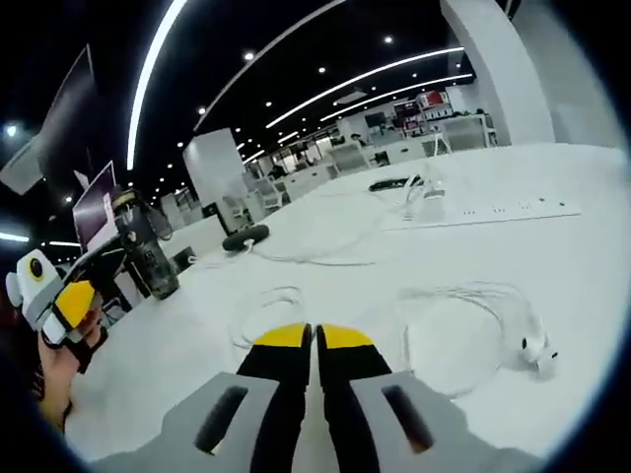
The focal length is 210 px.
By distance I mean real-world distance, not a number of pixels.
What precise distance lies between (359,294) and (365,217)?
0.653 feet

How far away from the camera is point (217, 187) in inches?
161.63

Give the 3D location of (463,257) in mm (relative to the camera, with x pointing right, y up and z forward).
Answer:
(140, -21, 157)

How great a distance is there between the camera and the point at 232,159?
14.045 ft

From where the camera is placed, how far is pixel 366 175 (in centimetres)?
71.9

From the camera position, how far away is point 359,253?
0.243 metres

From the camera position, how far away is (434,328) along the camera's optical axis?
10.8 centimetres

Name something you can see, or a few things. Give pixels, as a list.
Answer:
- white table (552, 246)

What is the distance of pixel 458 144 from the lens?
4.303ft

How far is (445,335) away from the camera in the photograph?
0.099 meters

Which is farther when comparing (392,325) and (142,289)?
(142,289)

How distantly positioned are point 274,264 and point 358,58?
4594 mm

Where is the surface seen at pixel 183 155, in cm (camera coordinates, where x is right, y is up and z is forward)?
(-317.2, 193.9, 407.9)

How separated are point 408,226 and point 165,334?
361 millimetres

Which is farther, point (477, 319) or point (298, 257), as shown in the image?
point (298, 257)

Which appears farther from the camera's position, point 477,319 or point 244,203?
point 244,203

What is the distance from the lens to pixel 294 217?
529mm

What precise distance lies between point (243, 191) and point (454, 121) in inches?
147.69
